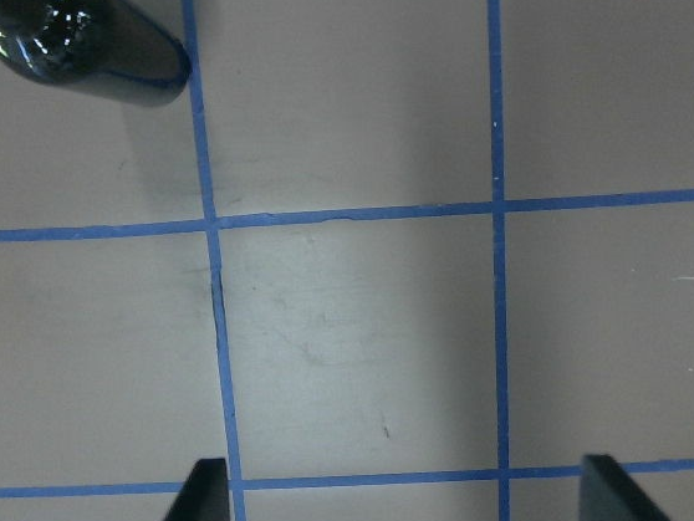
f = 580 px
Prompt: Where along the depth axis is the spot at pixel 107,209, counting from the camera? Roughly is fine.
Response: I'd say 49 centimeters.

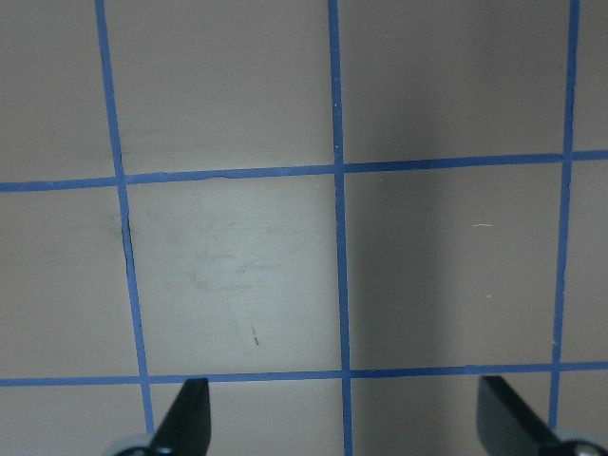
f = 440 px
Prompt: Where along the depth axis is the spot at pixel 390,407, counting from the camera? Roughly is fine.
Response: I'd say 52 centimeters.

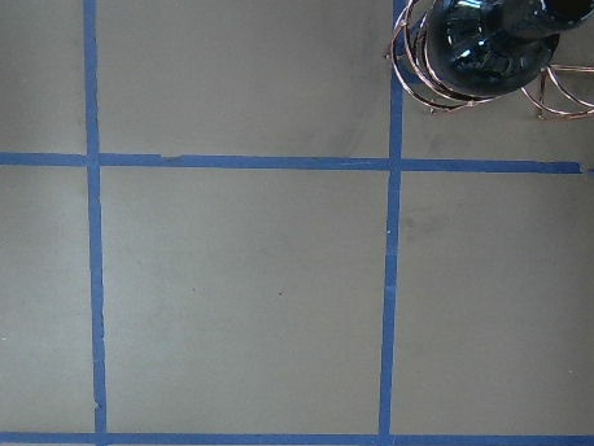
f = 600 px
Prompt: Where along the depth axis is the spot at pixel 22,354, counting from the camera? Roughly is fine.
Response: I'd say 52 centimeters.

